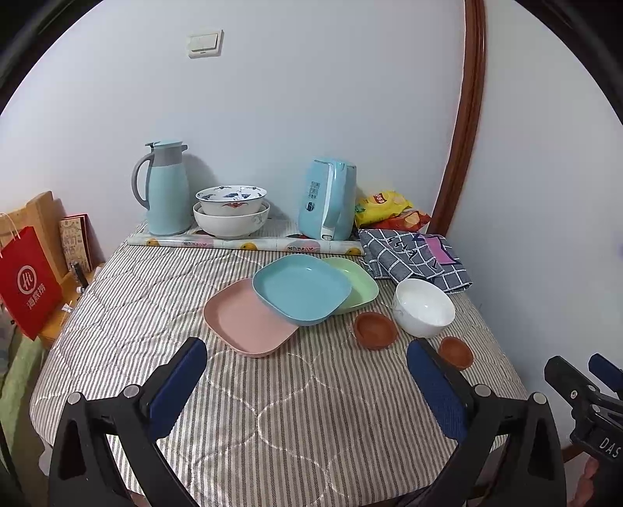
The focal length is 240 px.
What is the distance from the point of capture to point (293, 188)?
66.0 centimetres

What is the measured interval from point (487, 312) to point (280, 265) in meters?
0.598

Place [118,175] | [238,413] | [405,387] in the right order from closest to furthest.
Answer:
[238,413] → [405,387] → [118,175]

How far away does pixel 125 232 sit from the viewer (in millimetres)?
639

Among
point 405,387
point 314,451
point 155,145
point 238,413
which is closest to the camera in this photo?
point 314,451

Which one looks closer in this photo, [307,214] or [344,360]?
[344,360]

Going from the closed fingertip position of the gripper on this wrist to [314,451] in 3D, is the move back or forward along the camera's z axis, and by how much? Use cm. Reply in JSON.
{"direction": "forward", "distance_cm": 9.0}

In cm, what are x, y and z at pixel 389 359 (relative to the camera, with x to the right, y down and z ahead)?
(12.9, 13.9, 34.3)

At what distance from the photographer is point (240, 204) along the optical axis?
0.493m

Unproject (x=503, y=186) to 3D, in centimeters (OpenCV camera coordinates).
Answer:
(54.2, -23.5, 46.6)

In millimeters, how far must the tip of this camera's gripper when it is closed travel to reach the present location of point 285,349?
226

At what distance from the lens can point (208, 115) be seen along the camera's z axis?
50.2cm

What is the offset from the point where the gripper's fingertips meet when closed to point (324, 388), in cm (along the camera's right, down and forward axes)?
(2.3, 12.2, 16.2)

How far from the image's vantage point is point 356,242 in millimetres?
566

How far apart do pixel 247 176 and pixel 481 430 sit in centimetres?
69.2

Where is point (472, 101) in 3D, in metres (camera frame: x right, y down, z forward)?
(0.523, -0.540, 0.477)

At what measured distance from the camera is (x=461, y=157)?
0.596m

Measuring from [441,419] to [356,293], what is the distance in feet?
1.280

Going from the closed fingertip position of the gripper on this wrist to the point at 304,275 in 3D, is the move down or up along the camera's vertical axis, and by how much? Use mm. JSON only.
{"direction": "up", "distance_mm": 28}

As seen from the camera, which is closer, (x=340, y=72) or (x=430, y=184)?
(x=340, y=72)

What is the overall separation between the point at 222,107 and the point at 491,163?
77.5 centimetres

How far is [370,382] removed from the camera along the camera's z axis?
30.4 centimetres

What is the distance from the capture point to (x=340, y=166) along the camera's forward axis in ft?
1.528

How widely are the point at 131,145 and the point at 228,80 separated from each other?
1.123ft

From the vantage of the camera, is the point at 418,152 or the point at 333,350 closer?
the point at 333,350

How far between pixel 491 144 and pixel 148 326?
3.086ft

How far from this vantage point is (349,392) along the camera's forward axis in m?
0.290
